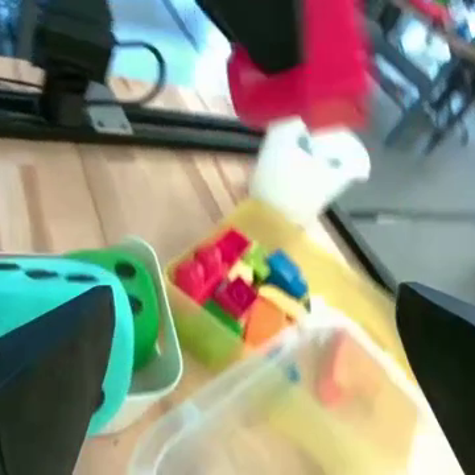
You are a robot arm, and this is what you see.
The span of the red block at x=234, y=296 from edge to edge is 3 centimeters.
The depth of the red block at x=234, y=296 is 41 centimeters.
